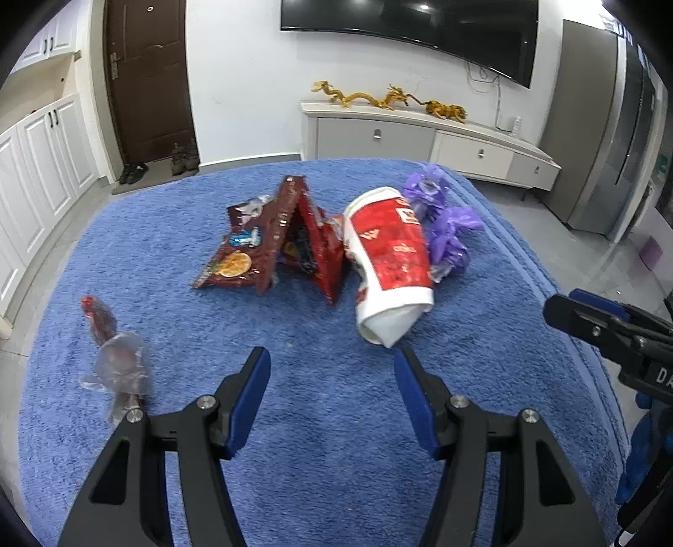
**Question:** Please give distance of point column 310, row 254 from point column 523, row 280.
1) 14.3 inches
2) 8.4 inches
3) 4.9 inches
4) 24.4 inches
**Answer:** 2)

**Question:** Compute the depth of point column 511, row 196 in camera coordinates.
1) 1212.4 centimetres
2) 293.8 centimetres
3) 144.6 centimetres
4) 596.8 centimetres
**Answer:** 3)

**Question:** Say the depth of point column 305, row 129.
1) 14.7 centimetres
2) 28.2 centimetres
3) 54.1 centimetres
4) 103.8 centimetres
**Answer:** 4)

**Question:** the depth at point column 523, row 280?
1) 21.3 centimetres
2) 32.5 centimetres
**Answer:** 1)

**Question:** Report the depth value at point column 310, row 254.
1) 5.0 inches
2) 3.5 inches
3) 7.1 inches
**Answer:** 3)

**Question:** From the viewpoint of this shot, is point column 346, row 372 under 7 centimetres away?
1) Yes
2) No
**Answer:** 2)

